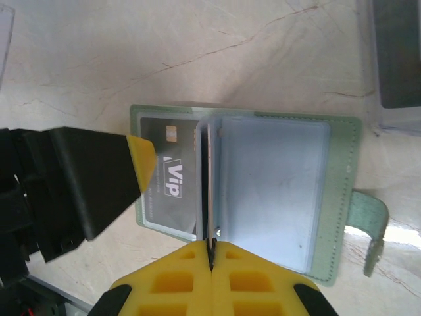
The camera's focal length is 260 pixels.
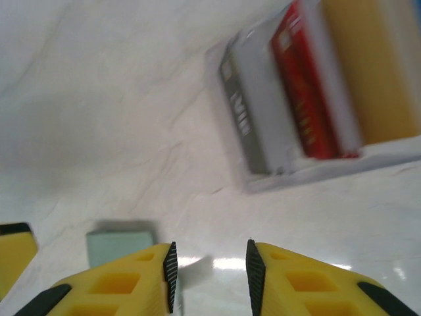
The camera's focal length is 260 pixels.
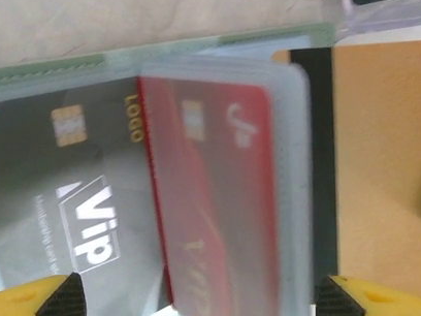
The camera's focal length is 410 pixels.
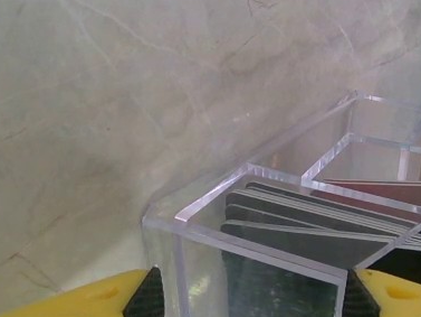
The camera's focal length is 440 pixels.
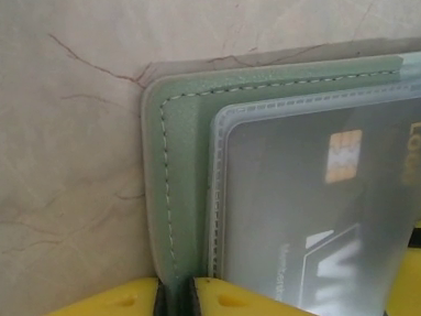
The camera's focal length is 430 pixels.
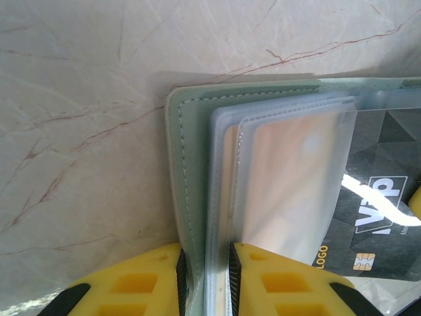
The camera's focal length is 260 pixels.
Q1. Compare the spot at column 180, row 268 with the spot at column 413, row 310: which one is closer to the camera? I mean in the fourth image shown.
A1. the spot at column 413, row 310

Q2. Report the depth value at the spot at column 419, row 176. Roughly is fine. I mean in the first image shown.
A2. around 5 in

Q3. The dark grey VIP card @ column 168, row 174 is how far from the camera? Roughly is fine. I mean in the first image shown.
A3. around 8 in

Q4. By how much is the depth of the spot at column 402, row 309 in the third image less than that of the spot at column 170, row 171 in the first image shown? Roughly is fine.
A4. 5 in

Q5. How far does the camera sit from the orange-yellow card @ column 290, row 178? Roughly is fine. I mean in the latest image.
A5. around 4 in

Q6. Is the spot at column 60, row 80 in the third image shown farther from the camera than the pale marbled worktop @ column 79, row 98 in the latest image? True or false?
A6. true

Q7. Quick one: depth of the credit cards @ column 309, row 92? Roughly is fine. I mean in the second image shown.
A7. around 6 in

